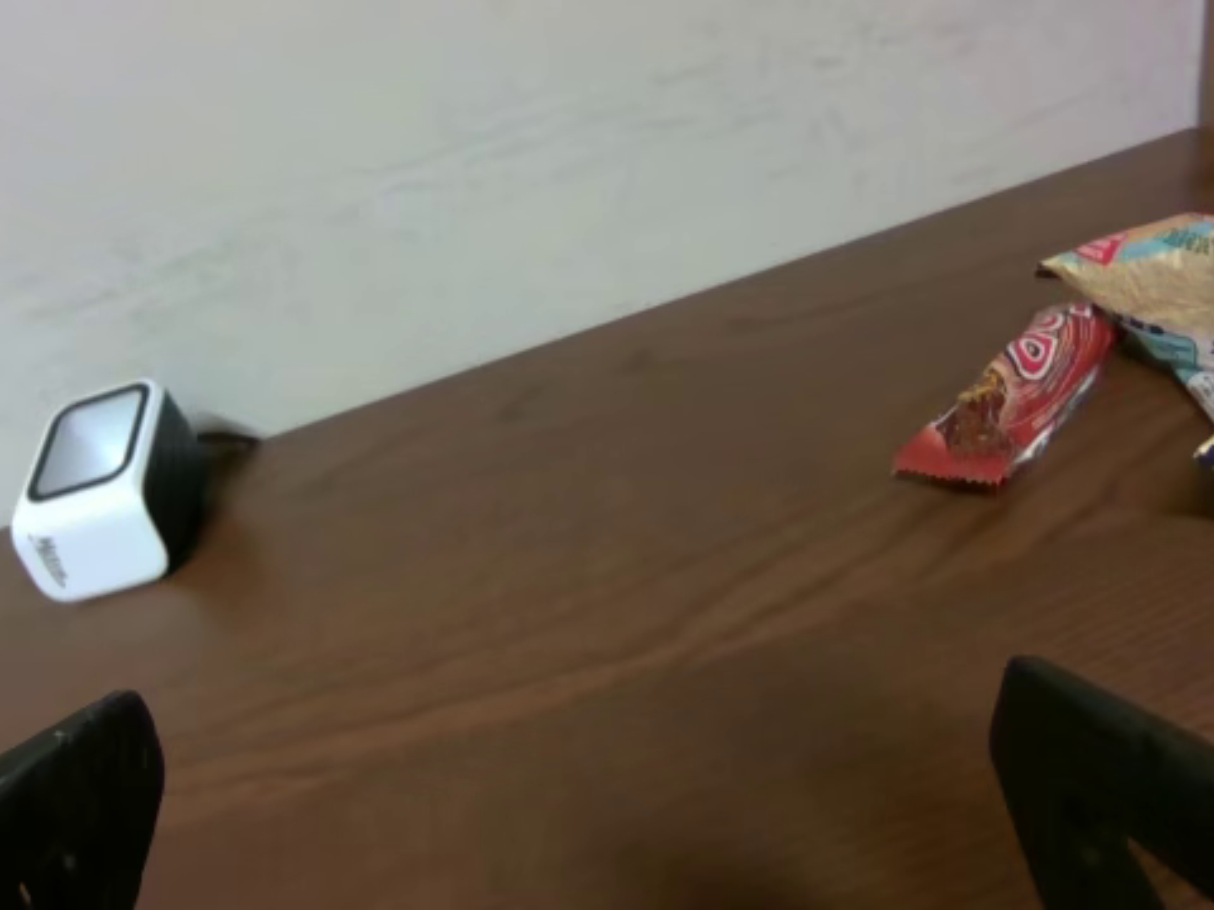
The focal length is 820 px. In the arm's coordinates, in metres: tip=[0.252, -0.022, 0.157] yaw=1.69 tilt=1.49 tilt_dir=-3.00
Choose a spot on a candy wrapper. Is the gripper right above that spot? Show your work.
Candy wrapper: at (985, 438)
Going straight down, the gripper lands: below the picture
Error right in the picture: about 0.150 m
Error up in the picture: about 0.241 m
Picture right, in the arm's axes = (cos(yaw), sin(yaw)) = (cos(1.69), sin(1.69)) = (-0.119, 0.993)
Picture up, in the arm's axes = (-sin(yaw), cos(yaw)) = (-0.993, -0.119)
Move = error right * picture right + error up * picture up = 0.150 * (-0.119, 0.993) + 0.241 * (-0.993, -0.119) = (-0.257, 0.120) m
New position = tip + move = (0.252, -0.022) + (-0.257, 0.120) = (-0.005, 0.098) m
Distance to move = sqrt((-0.257)^2 + 0.120^2) = 0.284 m
Lined up (within 0.02 m)? 0.284 >= 0.02, so no
